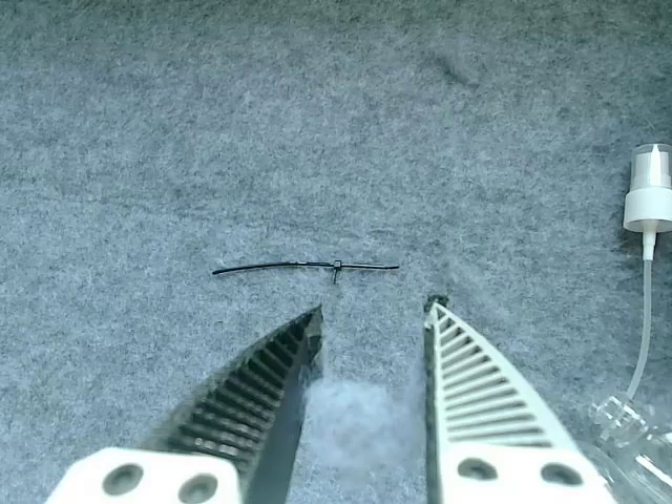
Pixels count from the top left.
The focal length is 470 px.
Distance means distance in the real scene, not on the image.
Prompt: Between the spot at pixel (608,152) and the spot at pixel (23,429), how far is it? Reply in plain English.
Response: ~37.5cm

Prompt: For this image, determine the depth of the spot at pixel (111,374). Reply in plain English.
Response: It's roughly 28.5cm from the lens.

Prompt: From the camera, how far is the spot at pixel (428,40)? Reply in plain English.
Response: 28.4cm, roughly.

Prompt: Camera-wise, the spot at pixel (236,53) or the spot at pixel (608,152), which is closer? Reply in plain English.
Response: That's the spot at pixel (608,152).

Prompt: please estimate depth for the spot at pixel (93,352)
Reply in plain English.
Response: That's 29.1cm.

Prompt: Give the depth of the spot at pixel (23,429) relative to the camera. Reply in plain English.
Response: I'd say 29.1cm.

